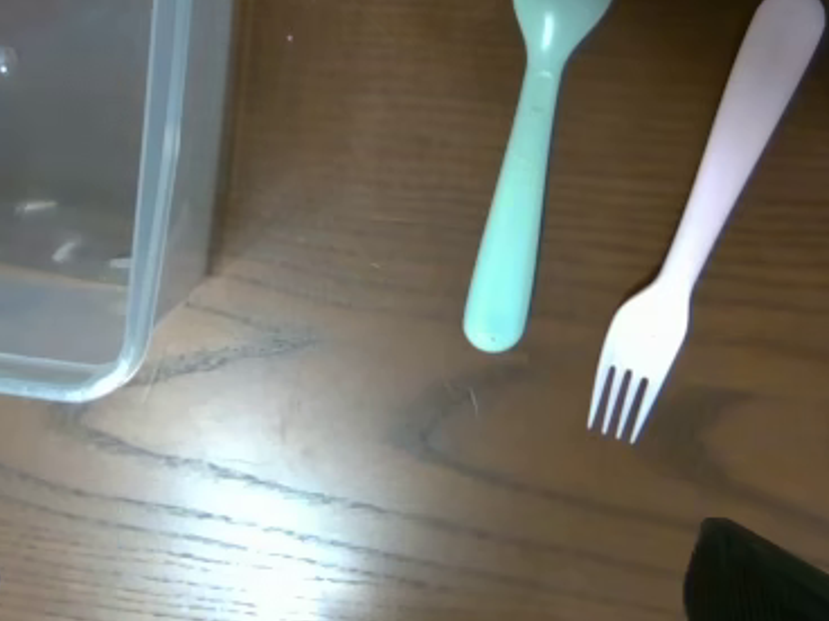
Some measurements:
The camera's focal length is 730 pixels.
how much to nudge the hand left or right for the mint green spoon at pixel 537,127 71mm right
Please report the left/right offset of the pale pink fork at pixel 694,239 from the gripper. 125mm right
Distance from the jaw tips to the mint green spoon at pixel 537,127 along the approach axis? 183mm
In the camera's picture, would you move the gripper up or down to point at the mint green spoon at pixel 537,127? Up
I need the approach-axis distance from the fingertips to the pale pink fork at pixel 694,239. 165mm
